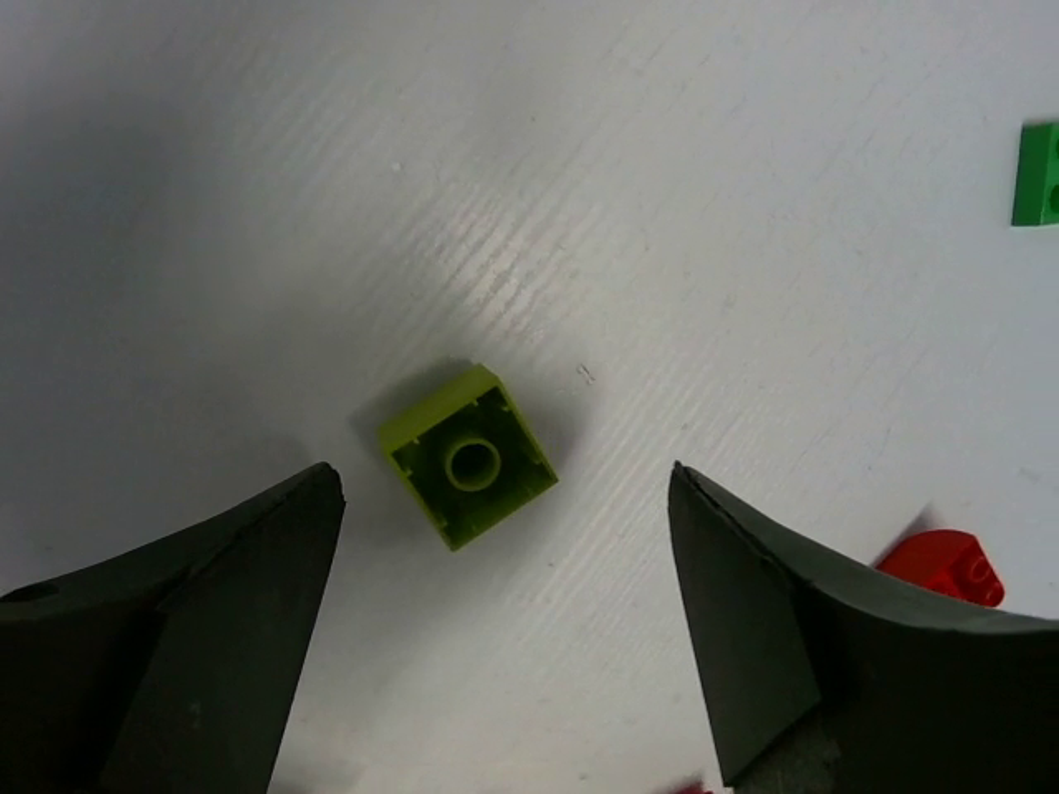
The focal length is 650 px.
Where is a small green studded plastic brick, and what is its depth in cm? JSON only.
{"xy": [460, 447], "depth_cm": 15.2}
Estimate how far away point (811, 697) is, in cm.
7.3
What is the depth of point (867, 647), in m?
0.061
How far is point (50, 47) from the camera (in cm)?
12.7
